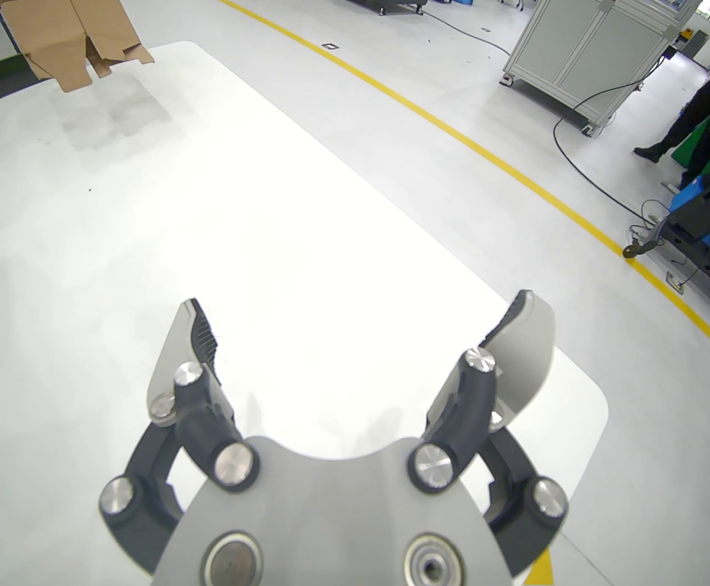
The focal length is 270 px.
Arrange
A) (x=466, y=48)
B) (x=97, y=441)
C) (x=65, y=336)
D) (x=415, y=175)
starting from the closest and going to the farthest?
(x=97, y=441), (x=65, y=336), (x=415, y=175), (x=466, y=48)

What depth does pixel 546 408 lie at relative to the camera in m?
0.270

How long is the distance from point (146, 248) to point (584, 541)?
4.489ft

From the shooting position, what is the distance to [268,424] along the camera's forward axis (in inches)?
9.20

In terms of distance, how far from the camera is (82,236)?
0.972 feet

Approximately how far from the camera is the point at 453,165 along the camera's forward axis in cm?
152.0

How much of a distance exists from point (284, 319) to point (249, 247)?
10.3 centimetres

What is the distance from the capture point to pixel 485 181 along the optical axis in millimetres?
1492

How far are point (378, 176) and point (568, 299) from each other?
1.085 metres

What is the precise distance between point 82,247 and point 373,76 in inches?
90.39

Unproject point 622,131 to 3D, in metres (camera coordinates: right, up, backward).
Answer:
(2.695, 1.472, -2.288)

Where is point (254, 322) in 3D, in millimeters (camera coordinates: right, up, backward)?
(-97, -42, -276)

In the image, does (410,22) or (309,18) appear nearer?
(309,18)

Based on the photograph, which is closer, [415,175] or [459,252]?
[459,252]

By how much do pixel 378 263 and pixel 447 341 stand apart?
122 millimetres

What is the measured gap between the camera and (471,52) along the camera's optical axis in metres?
2.531

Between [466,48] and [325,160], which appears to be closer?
[325,160]

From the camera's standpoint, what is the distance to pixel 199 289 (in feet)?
0.934

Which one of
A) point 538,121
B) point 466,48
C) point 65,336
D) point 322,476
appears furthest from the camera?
point 466,48

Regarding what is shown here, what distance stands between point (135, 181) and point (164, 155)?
0.059 meters

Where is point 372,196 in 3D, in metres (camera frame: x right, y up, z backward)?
(0.036, 0.124, -0.383)

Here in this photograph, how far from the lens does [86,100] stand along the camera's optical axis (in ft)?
1.341

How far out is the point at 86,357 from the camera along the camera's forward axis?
0.784 ft
